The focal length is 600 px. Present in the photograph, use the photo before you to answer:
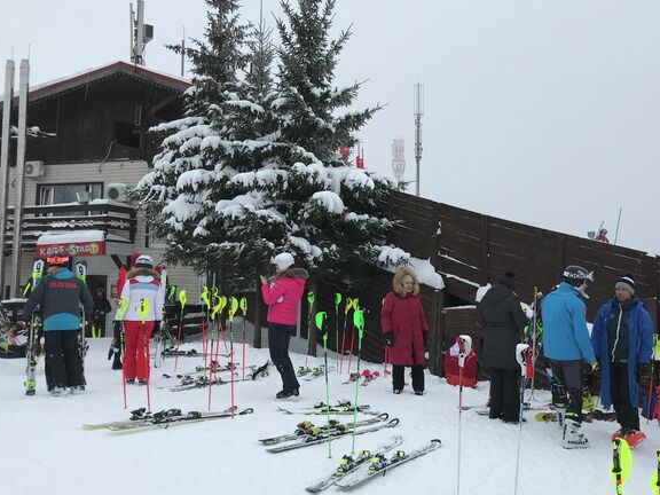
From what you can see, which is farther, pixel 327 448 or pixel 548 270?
pixel 548 270

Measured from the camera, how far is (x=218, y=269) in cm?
1492

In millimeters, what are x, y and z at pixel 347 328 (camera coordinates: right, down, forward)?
(416, 1861, 13790)

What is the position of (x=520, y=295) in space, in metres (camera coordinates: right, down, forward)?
(3.56, 0.89, 10.97)

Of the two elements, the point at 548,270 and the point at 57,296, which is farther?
the point at 548,270

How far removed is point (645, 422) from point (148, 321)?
7.34m

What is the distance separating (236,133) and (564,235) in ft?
23.1

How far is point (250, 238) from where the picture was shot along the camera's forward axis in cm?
1163

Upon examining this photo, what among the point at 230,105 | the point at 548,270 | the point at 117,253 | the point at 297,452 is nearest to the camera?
the point at 297,452

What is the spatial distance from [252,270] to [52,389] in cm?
477

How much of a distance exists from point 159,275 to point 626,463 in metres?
9.72

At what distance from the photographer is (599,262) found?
9817 mm

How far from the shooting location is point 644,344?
650 centimetres

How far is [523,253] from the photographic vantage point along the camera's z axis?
36.1ft

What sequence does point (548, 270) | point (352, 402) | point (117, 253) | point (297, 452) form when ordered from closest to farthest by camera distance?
point (297, 452)
point (352, 402)
point (548, 270)
point (117, 253)

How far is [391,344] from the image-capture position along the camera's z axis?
29.5 ft

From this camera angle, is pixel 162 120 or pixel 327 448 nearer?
pixel 327 448

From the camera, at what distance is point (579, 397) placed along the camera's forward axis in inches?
255

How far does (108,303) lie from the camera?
18412 millimetres

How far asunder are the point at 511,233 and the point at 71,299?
7629 mm

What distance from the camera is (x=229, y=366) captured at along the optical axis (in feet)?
36.9

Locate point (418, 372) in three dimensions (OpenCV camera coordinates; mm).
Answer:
(1338, 1888, 8941)

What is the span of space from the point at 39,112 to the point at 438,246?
16.9 meters
